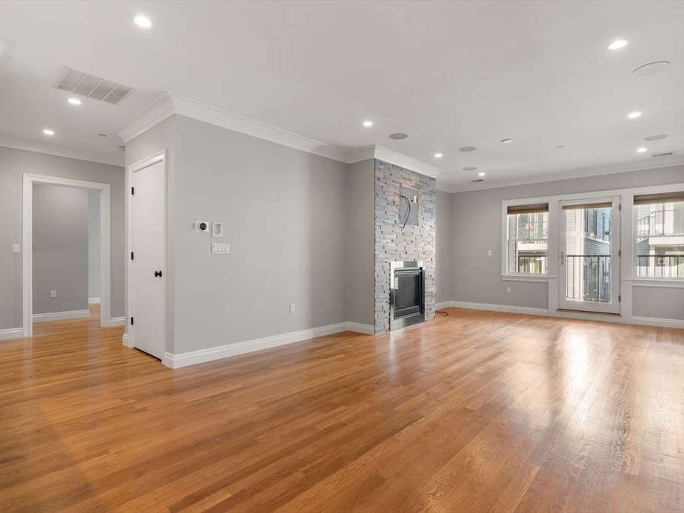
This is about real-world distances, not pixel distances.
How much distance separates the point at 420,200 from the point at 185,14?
4.80 meters

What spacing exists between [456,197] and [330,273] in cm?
449

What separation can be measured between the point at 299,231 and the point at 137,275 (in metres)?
2.07

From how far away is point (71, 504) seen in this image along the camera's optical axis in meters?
1.61

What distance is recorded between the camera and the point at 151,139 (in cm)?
410

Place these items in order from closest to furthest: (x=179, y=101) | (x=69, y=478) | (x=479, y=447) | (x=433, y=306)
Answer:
(x=69, y=478) → (x=479, y=447) → (x=179, y=101) → (x=433, y=306)

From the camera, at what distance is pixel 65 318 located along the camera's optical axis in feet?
21.3

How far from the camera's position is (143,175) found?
167 inches

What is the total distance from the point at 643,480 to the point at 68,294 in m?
8.08

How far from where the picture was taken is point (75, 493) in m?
1.69

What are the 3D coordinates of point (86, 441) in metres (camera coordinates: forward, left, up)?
(2.19, 1.57, -1.13)

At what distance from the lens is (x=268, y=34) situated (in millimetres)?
2592

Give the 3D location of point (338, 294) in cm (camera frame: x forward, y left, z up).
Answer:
(559, 5, -59)

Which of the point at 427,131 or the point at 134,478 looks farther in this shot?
the point at 427,131

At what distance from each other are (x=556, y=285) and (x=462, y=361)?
4.23m

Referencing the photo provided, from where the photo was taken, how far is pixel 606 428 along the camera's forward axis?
2.48 m

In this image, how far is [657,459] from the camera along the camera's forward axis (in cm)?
210

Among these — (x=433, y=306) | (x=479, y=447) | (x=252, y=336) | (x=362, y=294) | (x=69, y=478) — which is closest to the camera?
(x=69, y=478)

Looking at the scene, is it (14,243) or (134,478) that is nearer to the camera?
(134,478)

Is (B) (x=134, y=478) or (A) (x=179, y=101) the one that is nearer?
(B) (x=134, y=478)

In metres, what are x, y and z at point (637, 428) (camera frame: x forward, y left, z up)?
(2.48, -1.95, -1.14)

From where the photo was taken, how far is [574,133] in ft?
15.7

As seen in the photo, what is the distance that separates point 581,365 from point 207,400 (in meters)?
3.74
